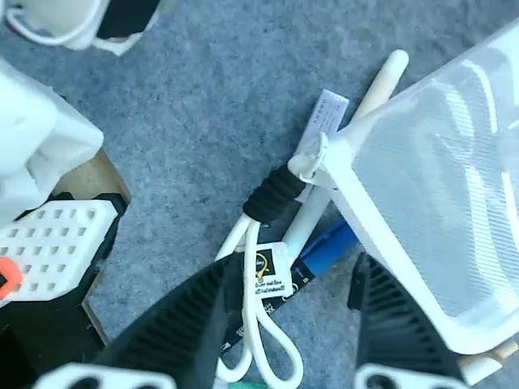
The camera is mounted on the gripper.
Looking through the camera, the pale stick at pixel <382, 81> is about 20.1 centimetres away.
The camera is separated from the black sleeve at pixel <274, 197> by 17.6 centimetres.
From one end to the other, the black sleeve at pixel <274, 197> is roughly 3.0 centimetres.
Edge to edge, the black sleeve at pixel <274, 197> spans 1.7 centimetres.
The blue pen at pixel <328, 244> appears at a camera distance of 19.5 centimetres.
